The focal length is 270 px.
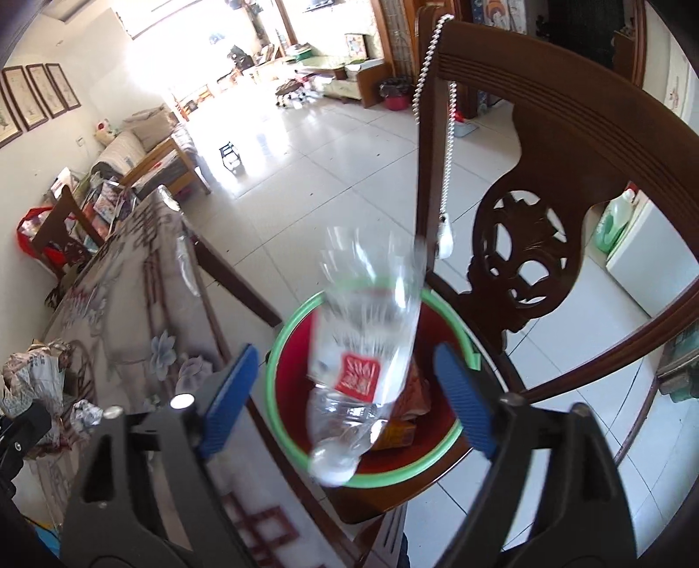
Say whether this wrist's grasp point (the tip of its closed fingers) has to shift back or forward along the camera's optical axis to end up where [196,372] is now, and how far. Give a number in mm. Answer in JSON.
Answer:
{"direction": "forward", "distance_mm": 111}

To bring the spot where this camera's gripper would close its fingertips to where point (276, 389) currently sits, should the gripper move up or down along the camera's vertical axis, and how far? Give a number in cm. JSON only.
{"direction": "down", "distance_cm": 10.0}

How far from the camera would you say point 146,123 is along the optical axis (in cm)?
219.6

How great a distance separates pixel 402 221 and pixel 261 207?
34.88 inches

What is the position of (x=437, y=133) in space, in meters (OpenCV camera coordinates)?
(0.120, -0.187, 0.310)

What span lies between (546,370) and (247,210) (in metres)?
1.801

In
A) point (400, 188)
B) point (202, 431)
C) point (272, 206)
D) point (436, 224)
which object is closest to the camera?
point (202, 431)

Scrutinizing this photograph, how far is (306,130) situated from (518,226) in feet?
7.350

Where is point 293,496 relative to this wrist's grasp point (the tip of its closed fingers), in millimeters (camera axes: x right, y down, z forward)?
(-50, 165, 49)

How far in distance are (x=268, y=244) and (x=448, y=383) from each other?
1.391 meters

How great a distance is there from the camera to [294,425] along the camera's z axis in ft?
0.925

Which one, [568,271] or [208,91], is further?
[208,91]

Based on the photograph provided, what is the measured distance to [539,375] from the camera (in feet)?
2.413

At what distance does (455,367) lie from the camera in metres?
0.094

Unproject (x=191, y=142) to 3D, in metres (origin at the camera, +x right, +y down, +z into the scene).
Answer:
(-1.440, -1.217, 1.955)

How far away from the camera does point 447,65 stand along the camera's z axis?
0.221 m

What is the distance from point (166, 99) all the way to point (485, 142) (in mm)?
3826

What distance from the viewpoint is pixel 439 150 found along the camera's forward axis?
0.332 metres

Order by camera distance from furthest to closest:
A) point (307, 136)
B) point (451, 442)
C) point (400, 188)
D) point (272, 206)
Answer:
1. point (307, 136)
2. point (272, 206)
3. point (400, 188)
4. point (451, 442)

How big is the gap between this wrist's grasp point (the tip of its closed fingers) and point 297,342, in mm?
223

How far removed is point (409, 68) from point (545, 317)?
2.039 meters

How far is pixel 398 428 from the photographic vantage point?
1.168ft

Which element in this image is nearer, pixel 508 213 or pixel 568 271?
pixel 568 271

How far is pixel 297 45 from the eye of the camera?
8.313 feet

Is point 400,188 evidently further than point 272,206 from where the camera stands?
No

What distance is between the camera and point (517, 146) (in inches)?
54.75

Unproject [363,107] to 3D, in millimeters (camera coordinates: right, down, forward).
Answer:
(144, -1513, 2101)
